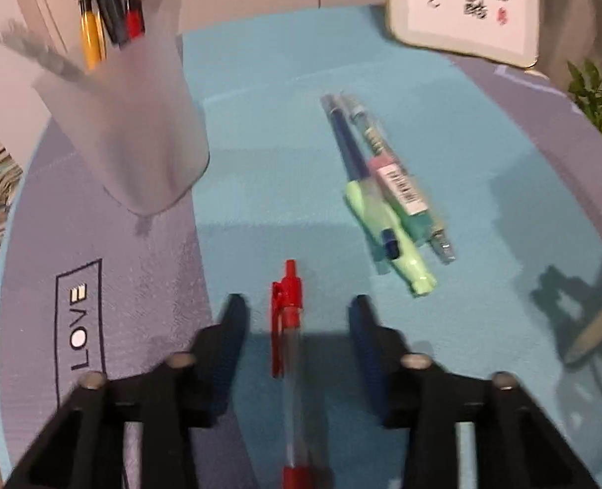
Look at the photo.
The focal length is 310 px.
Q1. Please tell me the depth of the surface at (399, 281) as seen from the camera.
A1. The camera is 13.8 centimeters from the surface at (399, 281).

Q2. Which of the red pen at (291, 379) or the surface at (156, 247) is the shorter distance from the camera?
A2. The red pen at (291, 379).

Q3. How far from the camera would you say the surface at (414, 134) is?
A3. The camera is 18.6 centimeters from the surface at (414, 134).

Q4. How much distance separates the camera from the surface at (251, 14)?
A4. Somewhere near 46.0 centimeters.

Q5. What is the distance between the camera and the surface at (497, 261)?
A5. Around 13.9 centimeters.

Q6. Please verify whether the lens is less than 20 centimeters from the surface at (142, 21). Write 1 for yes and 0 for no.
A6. 1

